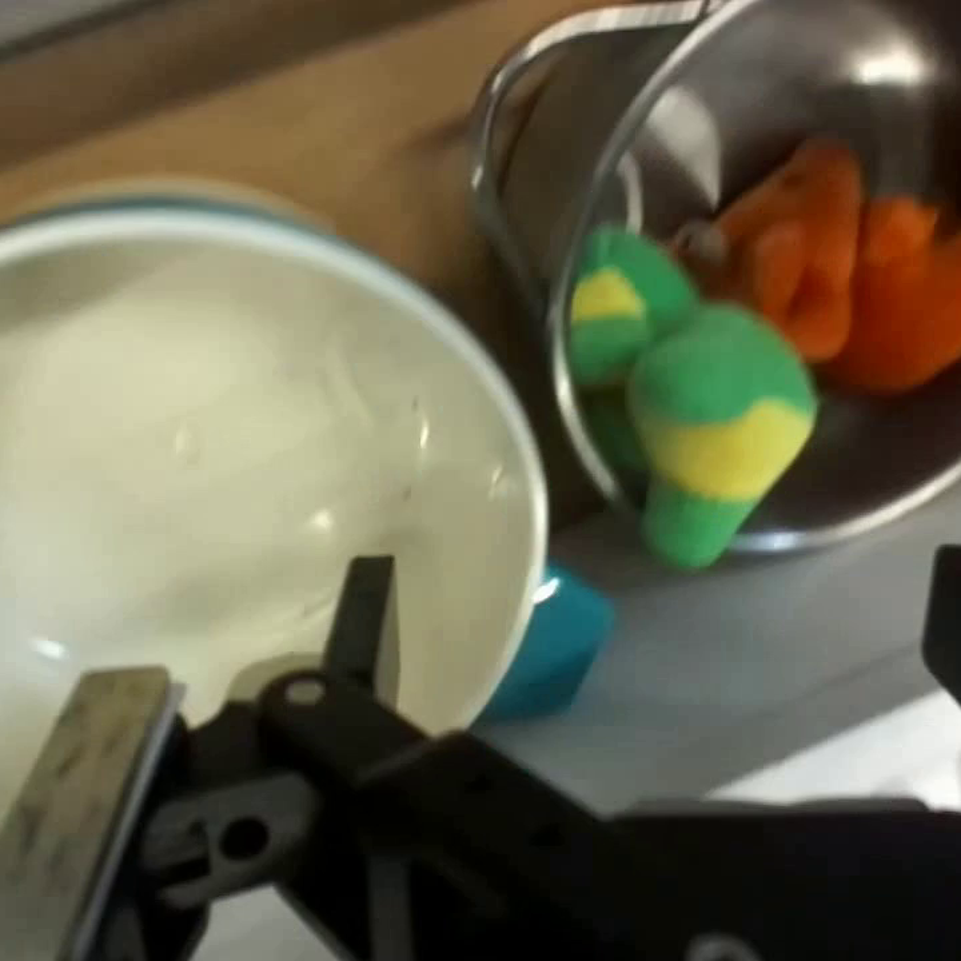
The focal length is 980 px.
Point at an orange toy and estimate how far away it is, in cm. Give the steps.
Location: (937, 284)
Edges: (907, 390), (950, 235)
Apparent size = sqrt((950 - 907)^2 + (390 - 235)^2) = 161 px
Real size: about 3.3 cm
Distance = focal length * real size / apparent size = 980 * 3.3 / 161 = 20.1 cm
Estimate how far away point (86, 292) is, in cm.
18.8
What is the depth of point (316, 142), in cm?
19.4
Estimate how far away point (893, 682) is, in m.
0.188
